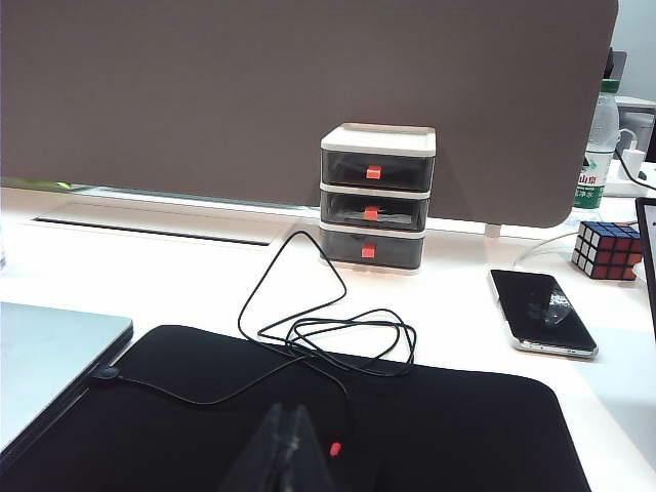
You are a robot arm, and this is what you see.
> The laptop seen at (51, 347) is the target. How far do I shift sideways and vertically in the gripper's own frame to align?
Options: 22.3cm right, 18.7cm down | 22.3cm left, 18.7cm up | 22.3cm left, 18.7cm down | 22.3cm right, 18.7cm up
22.3cm left, 18.7cm down
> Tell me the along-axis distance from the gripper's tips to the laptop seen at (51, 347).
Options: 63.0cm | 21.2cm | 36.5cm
21.2cm
